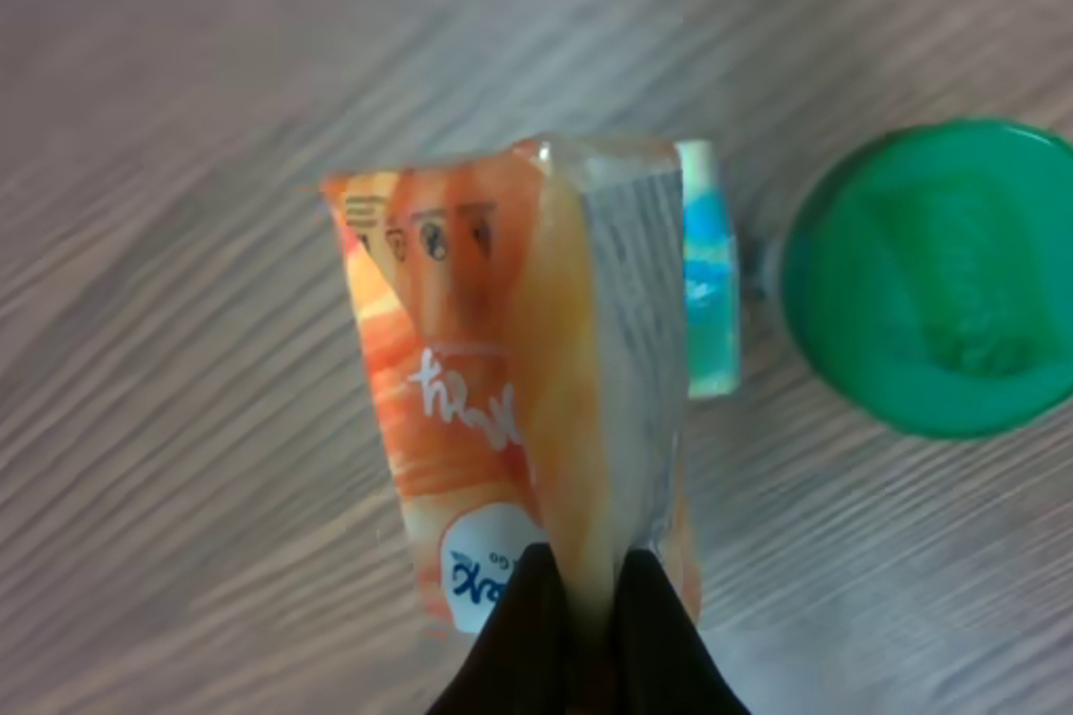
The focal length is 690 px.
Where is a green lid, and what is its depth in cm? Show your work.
Pixel: (960, 268)
Edge pixels: (879, 142), (1041, 411)
Apparent size = √((1041 - 879)² + (411 - 142)²) = 314 px
Physical size ≈ 6.5 cm
Depth = focal length × physical size / apparent size = 690 × 6.5 / 314 = 14.3 cm
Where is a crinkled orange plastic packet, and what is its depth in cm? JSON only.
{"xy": [580, 254], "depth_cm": 7.9}
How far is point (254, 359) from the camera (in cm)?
23.1
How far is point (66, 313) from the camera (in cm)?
23.0
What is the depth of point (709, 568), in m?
0.239
